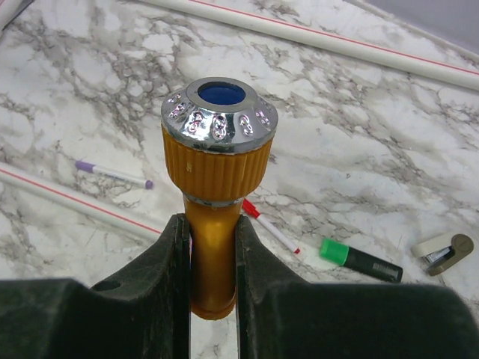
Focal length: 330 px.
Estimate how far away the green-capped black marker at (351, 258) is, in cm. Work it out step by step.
Actual span ≈ 10.5 cm
Endpoints: (321, 246), (400, 278)
Span in pixels = √((400 - 321)² + (278 - 246)²) = 85 px
Distance = focal length × actual span / span in pixels = 330 × 10.5 / 85 = 40.8 cm
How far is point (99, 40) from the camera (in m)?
0.564
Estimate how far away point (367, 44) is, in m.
0.520
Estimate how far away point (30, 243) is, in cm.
45.8
